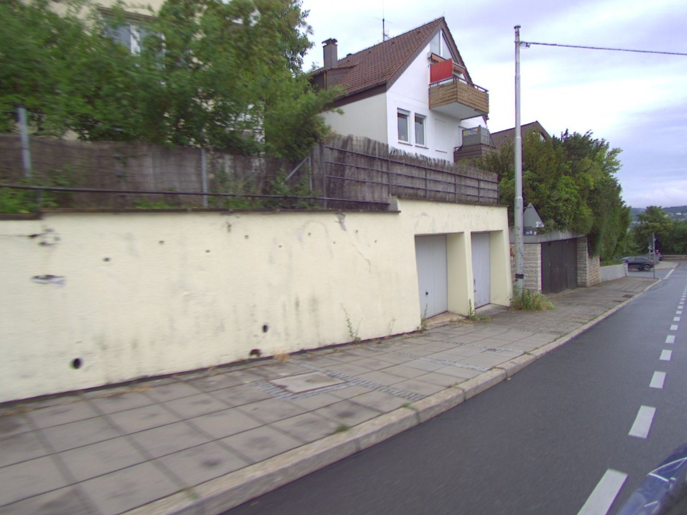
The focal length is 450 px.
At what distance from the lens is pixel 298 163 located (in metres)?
7.27

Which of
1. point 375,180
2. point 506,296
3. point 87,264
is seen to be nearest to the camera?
point 87,264

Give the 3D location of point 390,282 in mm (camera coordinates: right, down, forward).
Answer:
(861, 449, 8483)

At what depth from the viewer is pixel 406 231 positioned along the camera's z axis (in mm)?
9105

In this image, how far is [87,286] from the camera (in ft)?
14.2

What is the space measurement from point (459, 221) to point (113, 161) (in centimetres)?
831

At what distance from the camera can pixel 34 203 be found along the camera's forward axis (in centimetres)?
415

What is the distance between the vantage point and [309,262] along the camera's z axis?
6.74 m

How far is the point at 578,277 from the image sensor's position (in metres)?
24.2

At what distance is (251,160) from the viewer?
21.6ft

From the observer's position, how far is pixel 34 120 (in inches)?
175

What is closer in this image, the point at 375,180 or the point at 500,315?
the point at 375,180

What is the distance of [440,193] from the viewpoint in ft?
35.8

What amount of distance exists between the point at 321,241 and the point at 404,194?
8.72ft

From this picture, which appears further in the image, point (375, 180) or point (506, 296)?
point (506, 296)

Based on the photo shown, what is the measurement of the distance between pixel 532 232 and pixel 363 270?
843 centimetres

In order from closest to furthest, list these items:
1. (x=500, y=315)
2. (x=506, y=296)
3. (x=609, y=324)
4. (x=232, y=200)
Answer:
(x=232, y=200), (x=609, y=324), (x=500, y=315), (x=506, y=296)

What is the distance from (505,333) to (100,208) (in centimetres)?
767

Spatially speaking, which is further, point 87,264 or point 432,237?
point 432,237

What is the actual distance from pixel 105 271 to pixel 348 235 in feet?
13.0

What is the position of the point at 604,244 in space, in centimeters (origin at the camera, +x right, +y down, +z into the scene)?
(1480, -72, 2696)

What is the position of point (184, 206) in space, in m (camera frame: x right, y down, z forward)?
(-2.00, -0.61, 5.46)

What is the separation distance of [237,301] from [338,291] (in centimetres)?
202
